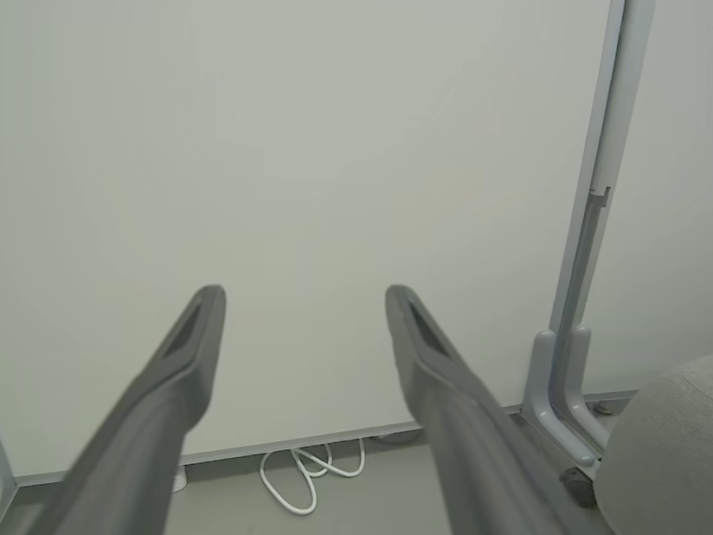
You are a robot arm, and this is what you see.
Tell me the distance from the viewpoint to the surface at (613,348).
About 885 mm.

For this image, determine the depth of the surface at (555,303).
Maybe 800 mm.

Looking at this photo, is the surface at (259,444) farther from the camera than the surface at (207,13)? Answer yes or no.
Yes

